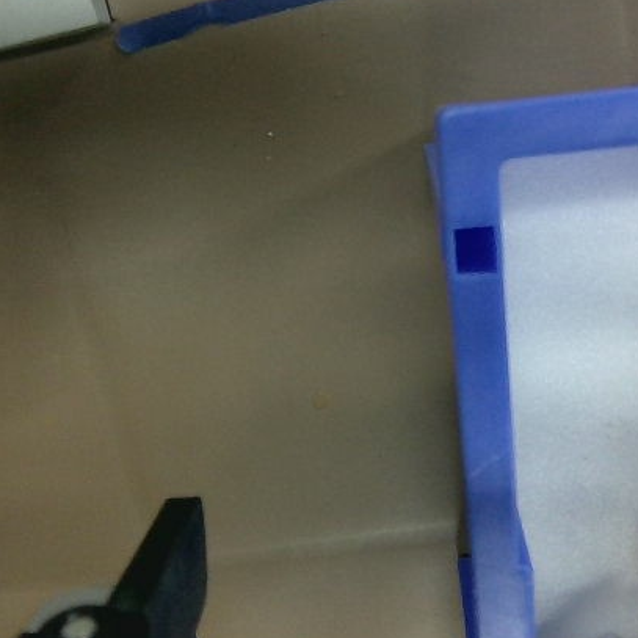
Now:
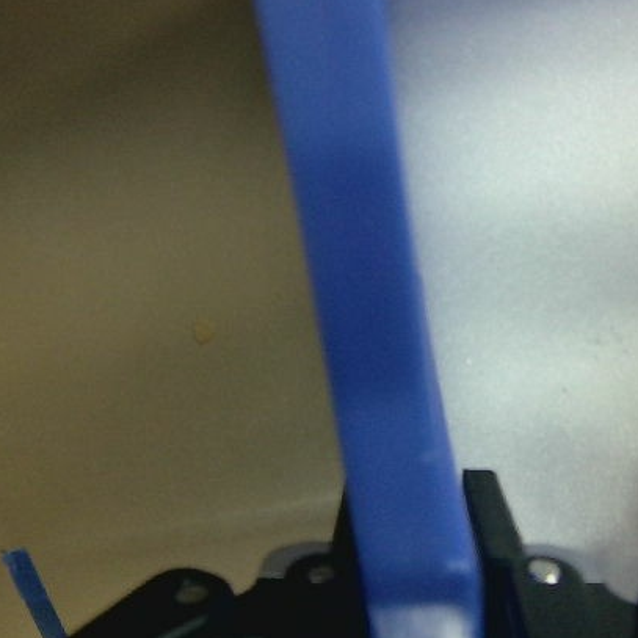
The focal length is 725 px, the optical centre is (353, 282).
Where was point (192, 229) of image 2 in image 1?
[319, 330]
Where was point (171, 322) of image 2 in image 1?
[298, 394]
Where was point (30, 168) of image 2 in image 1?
[208, 283]
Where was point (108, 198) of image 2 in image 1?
[261, 306]
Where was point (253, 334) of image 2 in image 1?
[357, 405]
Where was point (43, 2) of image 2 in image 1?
[229, 174]
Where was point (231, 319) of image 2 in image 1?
[342, 393]
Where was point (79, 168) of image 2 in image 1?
[242, 285]
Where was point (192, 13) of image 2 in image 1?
[332, 186]
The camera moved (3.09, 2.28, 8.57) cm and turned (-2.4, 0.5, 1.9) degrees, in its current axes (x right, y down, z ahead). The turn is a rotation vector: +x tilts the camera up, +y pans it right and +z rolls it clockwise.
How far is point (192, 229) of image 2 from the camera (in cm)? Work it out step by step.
Match in image 1: (319, 330)
Lens distortion: small
Without the rotation = (319, 330) rotated by (2.4, -0.5, -1.9) degrees = (314, 301)
Disparity in x = 314 - 192 = 122 px
Pixels from centre = 314 - 353 = -39 px
Depth = (focal length * move right - pixels from centre * move ahead) / disparity = (725 * 3.09 - (-39) * 8.57) / 122 = (2240.25 - (-334.23)) / 122 = 2574.48 / 122 = 21.1 cm
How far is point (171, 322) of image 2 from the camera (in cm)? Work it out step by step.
Match in image 1: (298, 394)
Lens distortion: small
Without the rotation = (298, 394) rotated by (2.4, -0.5, -1.9) degrees = (295, 365)
Disparity in x = 295 - 171 = 124 px
Pixels from centre = 295 - 353 = -58 px
Depth = (focal length * move right - pixels from centre * move ahead) / disparity = (725 * 3.09 - (-58) * 8.57) / 124 = (2240.25 - (-497.06)) / 124 = 2737.31 / 124 = 22.1 cm
